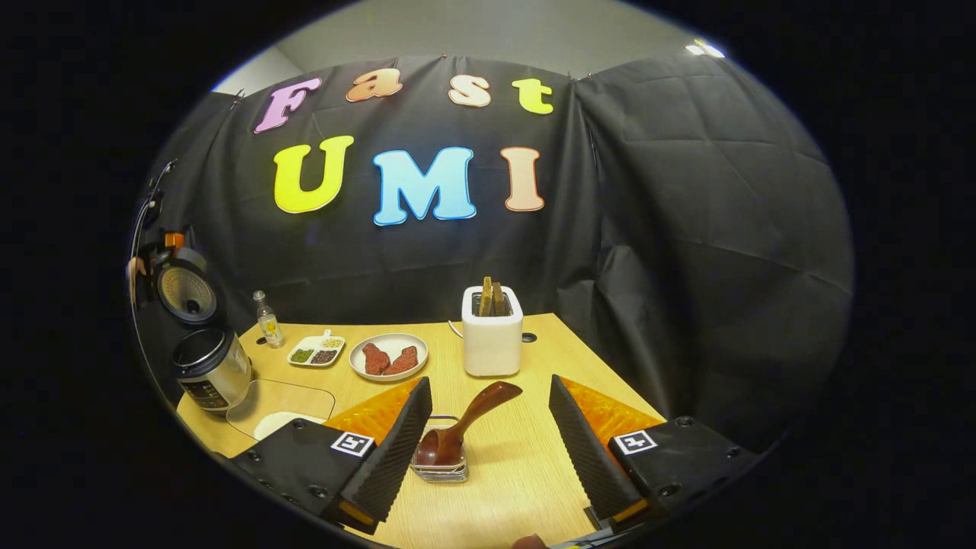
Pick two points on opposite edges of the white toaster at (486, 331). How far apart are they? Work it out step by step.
Physical size ≈ 11.1 cm
Opposite edges: (463, 331), (521, 331)
Apparent size = 521 - 463 = 58 px
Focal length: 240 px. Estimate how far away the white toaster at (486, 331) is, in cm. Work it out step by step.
Depth = focal length × physical size / apparent size = 240 × 11.1 / 58 = 45.9 cm
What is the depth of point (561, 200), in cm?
92.6
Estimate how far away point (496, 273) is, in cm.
94.7
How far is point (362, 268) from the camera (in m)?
0.794
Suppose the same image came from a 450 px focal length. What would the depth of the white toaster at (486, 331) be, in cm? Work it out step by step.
Depth = focal length × physical size / apparent size = 450 × 11.1 / 58 = 86.1 cm
